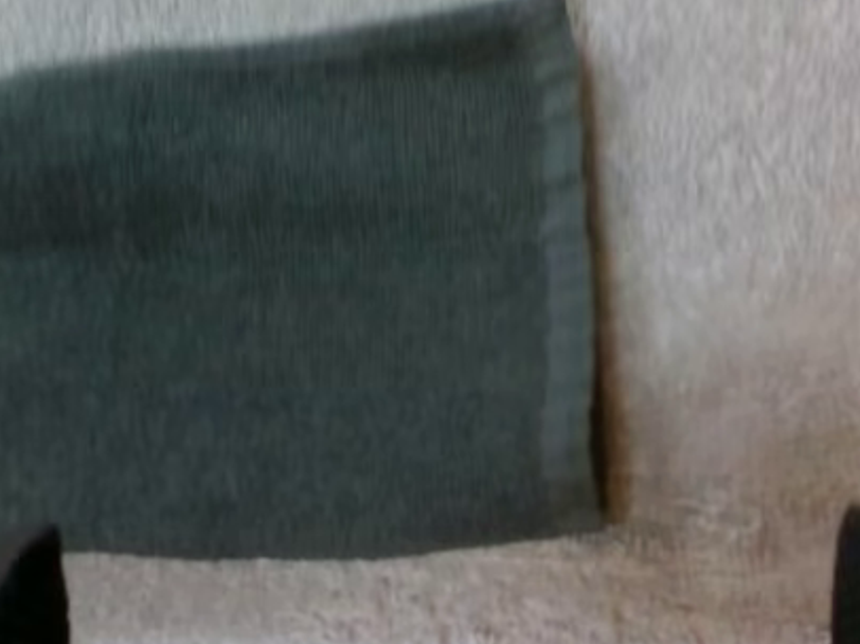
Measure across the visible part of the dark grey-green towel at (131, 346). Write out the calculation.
Actual span: about 13.7 cm
Edges: (115, 58), (144, 553)
Apparent span = sqrt((144 - 115)^2 + (553 - 58)^2) = 496 px
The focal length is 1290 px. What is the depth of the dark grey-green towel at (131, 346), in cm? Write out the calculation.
Distance = focal length * actual span / apparent span = 1290 * 13.7 / 496 = 35.6 cm
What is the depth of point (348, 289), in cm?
32.7
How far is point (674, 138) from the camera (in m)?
0.335
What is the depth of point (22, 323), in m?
0.351
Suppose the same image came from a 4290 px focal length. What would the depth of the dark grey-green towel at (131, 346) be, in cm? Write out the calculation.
Distance = focal length * actual span / apparent span = 4290 * 13.7 / 496 = 118.5 cm
